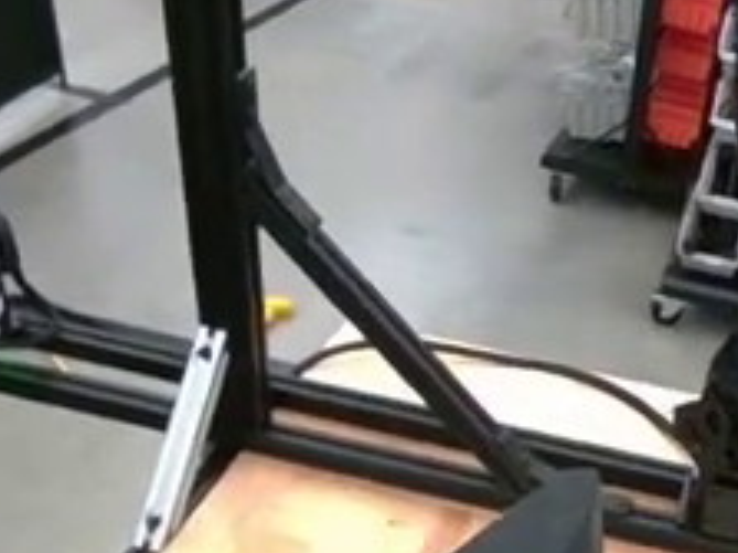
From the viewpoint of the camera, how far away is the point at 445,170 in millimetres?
3157

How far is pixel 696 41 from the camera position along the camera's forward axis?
2.787 meters

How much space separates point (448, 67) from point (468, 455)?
3173 mm

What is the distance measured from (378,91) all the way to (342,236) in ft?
3.200

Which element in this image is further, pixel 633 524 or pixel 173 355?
pixel 173 355

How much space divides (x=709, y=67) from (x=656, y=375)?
3.121ft

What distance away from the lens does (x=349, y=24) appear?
419.2 cm

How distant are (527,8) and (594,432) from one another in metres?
3.876

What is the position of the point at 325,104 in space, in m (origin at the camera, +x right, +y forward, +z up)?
(-0.112, 3.542, 0.540)

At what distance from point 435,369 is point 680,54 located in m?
2.318

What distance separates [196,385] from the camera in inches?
30.87

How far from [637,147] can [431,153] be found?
620 mm

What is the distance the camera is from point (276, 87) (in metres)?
3.665

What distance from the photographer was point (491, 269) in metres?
2.683

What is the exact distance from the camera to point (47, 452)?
7.256 ft

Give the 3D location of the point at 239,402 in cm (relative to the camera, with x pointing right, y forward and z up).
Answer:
(-8.8, 82.3, -9.3)

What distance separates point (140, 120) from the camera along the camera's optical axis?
3.495 m

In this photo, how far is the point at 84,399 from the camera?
887 mm

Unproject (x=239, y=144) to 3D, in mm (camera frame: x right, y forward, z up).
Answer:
(-74, 708, 81)
